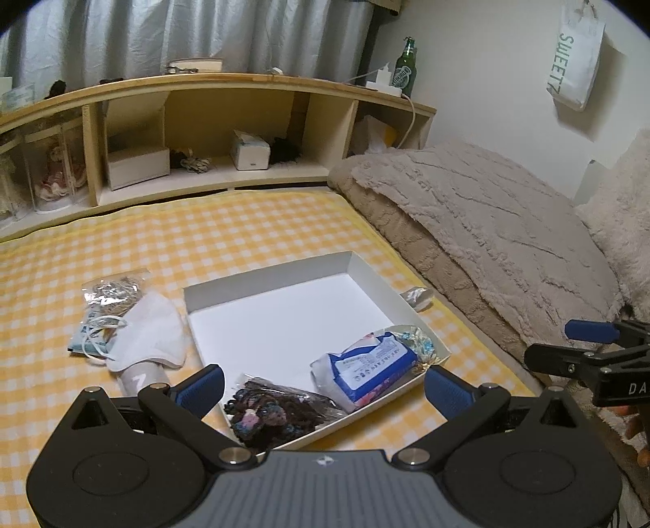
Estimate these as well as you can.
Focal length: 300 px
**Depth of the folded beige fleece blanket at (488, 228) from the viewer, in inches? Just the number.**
21.3

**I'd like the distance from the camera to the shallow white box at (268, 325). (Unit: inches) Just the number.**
18.0

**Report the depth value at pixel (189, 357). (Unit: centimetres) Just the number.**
38.9

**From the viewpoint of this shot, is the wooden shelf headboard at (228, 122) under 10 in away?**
no

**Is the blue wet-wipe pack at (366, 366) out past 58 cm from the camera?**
no

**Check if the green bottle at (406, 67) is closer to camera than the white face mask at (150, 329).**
no

